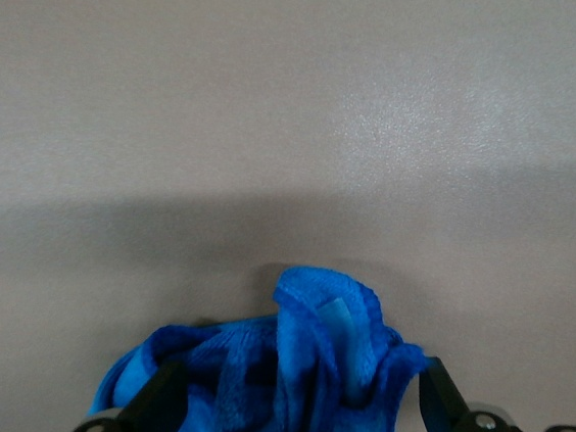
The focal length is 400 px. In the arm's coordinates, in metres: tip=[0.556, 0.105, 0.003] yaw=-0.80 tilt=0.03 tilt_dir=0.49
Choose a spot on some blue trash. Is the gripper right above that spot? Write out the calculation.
Blue trash: at (272, 389)
Where the gripper would land: (303, 366)
Gap right in the image: about -0.010 m
Gap up in the image: about 0.001 m
Image right, in the arm's axes = (cos(yaw), sin(yaw)) = (cos(-0.80), sin(-0.80)) = (0.697, -0.717)
Image up, in the arm's axes = (-sin(yaw), cos(yaw)) = (0.717, 0.697)
Move = gap right * image right + gap up * image up = -0.010 * (0.697, -0.717) + 0.001 * (0.717, 0.697) = (-0.006, 0.008) m
New position = tip + move = (0.556, 0.105) + (-0.006, 0.008) = (0.550, 0.113) m
Distance to move = sqrt((-0.006)^2 + 0.008^2) = 0.010 m
Lined up (within 0.02 m)? 0.010 < 0.02, so yes
